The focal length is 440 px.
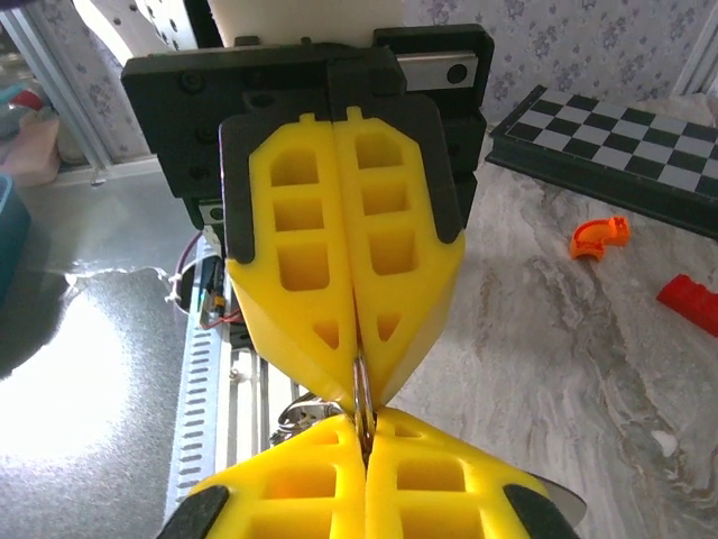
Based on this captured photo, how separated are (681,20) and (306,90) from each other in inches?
34.19

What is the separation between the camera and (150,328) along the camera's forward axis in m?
0.481

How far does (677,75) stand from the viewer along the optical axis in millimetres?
776

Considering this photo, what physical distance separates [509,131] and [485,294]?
0.893 feet

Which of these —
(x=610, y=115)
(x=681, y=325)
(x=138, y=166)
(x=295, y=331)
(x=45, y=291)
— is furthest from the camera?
(x=138, y=166)

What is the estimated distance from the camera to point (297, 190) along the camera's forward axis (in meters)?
0.096

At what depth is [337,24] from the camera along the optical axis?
0.410 feet

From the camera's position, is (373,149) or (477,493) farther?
(373,149)

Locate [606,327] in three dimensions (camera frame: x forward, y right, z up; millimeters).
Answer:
(444, 251, -58)

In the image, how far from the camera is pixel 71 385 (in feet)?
1.444

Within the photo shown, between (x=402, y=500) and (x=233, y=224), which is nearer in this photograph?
(x=402, y=500)

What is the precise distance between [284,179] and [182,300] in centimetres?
45.0

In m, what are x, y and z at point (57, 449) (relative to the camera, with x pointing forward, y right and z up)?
(0.397, -0.278, -0.165)

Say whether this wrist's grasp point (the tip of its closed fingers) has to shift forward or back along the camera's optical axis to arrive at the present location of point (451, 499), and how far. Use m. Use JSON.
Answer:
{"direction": "back", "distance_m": 0.033}

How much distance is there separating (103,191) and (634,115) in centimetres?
79.2

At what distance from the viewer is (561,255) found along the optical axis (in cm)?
51.3

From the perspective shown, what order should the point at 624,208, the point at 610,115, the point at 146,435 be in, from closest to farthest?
1. the point at 146,435
2. the point at 624,208
3. the point at 610,115

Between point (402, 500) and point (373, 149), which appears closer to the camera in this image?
point (402, 500)

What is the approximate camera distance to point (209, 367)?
1.461 feet

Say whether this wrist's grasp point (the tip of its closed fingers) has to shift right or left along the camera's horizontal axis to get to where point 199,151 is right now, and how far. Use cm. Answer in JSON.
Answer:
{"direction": "left", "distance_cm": 4.7}

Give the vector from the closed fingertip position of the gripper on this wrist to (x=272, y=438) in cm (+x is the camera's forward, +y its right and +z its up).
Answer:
(28.0, -7.7, -10.8)

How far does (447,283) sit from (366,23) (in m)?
0.083

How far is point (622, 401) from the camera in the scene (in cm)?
39.2

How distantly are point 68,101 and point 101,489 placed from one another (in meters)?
0.536

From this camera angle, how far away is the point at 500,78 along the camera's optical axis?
0.721 meters

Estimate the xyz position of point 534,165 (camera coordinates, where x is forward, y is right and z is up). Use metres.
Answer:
(0.604, 0.241, 0.145)

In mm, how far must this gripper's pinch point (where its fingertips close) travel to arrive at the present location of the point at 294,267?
39
